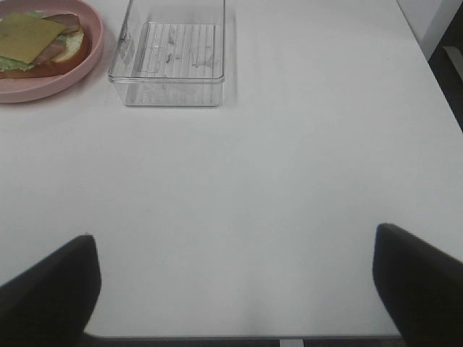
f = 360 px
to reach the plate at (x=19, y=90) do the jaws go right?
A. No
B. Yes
A.
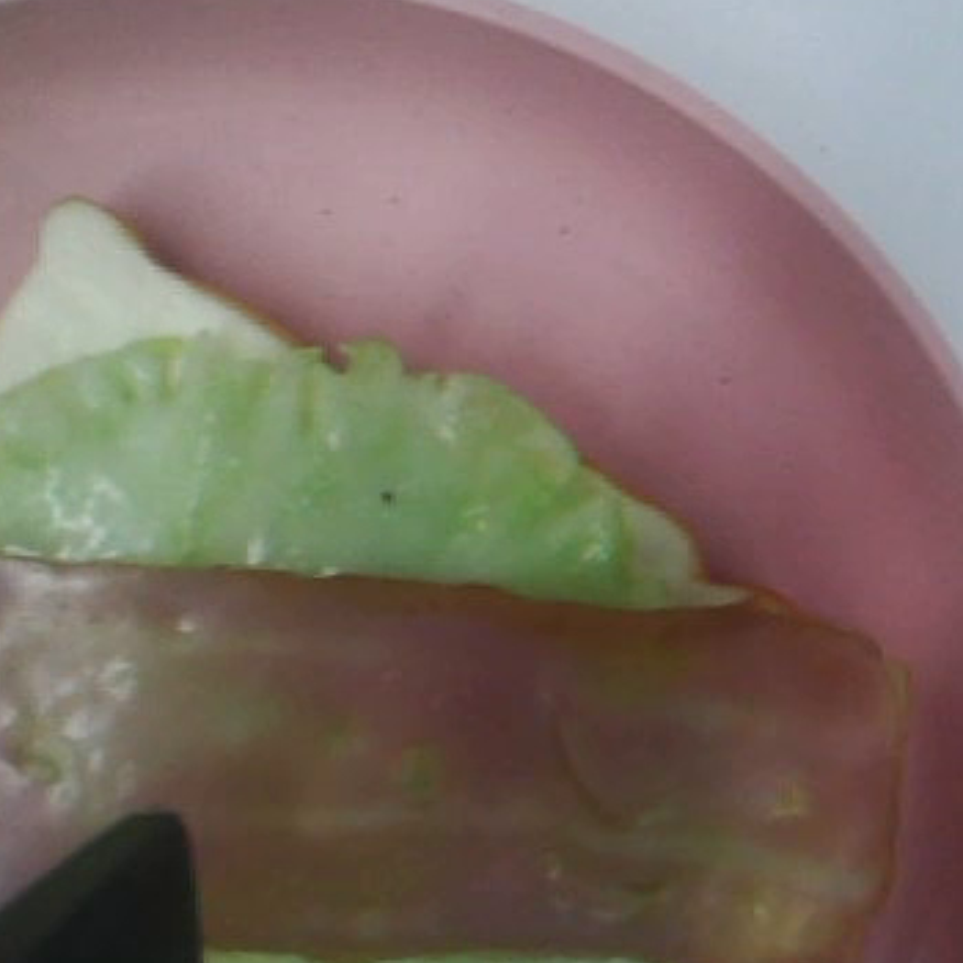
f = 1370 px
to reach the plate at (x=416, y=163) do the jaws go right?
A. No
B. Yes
A.
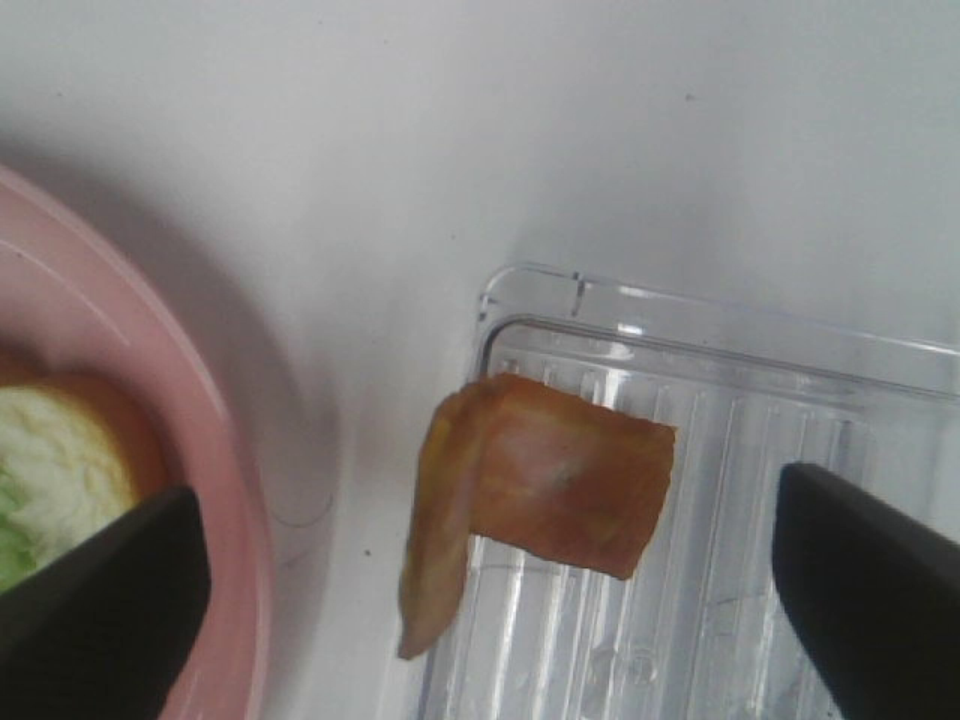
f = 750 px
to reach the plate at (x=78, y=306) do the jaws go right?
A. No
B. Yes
A.
